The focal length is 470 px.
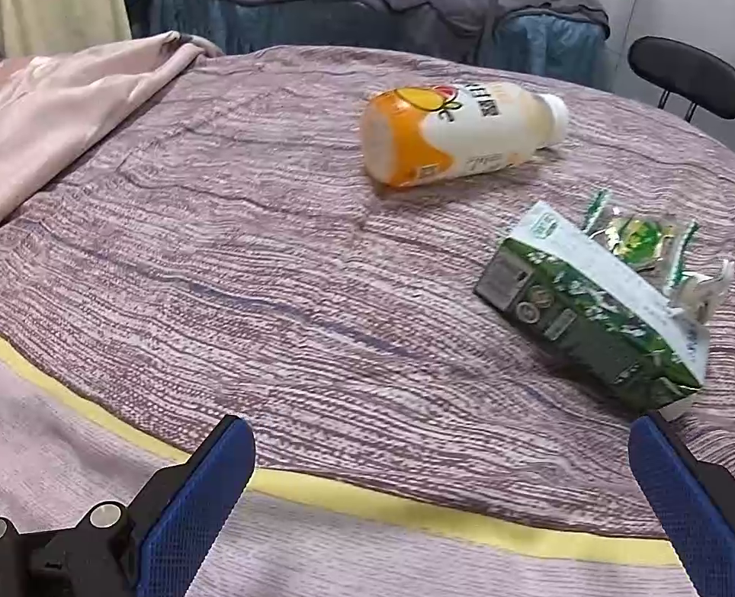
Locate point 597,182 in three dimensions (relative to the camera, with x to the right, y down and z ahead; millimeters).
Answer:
(158, -81, 292)

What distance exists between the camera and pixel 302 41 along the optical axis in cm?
92.7

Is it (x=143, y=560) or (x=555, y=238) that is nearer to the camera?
(x=143, y=560)

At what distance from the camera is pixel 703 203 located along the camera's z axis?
273 millimetres

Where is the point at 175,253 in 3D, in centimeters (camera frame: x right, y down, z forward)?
(-11.6, -2.6, 26.4)

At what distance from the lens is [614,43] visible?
1.03 metres

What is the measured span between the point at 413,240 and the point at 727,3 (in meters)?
1.18

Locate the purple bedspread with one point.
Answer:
(259,263)

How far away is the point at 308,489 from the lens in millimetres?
142

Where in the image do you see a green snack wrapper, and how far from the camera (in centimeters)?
[640, 237], 24.6 centimeters

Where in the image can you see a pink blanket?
(23, 140)

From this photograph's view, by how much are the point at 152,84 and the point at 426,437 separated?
1.587 feet

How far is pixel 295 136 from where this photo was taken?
35.4cm

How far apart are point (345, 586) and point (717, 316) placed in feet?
0.87

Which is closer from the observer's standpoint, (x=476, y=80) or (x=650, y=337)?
(x=650, y=337)

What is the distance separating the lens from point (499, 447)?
0.17 meters

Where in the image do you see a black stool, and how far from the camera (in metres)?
(688, 78), 0.770 metres

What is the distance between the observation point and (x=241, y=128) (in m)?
0.37

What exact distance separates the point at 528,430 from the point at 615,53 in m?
1.29

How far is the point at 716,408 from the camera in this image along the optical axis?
20.2cm

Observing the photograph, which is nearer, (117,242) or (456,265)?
(456,265)
